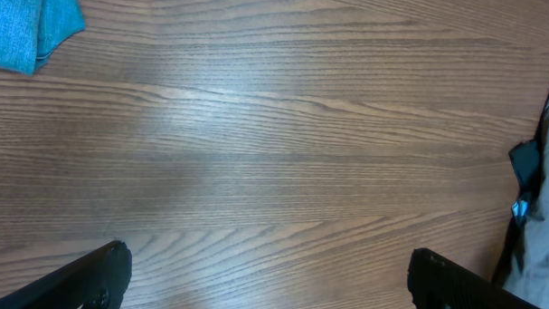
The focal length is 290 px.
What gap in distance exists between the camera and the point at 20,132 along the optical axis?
0.880ft

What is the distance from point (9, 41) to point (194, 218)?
0.226 metres

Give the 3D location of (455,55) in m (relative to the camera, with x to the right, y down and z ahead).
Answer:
(0.277, -0.151, 0.449)

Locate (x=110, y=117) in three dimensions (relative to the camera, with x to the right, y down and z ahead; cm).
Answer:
(-16.5, -3.7, 29.3)

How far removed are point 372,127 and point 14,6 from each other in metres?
0.390

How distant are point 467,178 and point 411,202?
0.401 ft

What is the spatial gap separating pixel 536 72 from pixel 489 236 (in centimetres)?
30.2

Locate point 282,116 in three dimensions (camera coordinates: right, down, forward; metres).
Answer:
(0.010, -0.046, 0.360)

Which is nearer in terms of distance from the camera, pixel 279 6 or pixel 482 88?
pixel 279 6

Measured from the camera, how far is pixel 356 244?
0.426 m

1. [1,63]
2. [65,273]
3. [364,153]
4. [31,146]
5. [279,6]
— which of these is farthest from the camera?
[364,153]

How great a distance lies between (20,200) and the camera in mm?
275

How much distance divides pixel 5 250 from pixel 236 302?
247mm

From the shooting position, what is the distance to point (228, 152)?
1.120 feet

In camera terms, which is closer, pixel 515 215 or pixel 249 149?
pixel 249 149

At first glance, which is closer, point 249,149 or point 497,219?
point 249,149

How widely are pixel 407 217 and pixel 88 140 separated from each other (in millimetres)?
439

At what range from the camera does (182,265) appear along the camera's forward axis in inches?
13.33

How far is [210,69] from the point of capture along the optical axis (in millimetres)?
322

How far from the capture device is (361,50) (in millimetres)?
388

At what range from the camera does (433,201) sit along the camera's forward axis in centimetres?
47.0

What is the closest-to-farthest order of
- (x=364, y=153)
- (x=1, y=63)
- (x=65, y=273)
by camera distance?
(x=65, y=273) → (x=1, y=63) → (x=364, y=153)

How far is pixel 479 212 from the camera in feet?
1.688
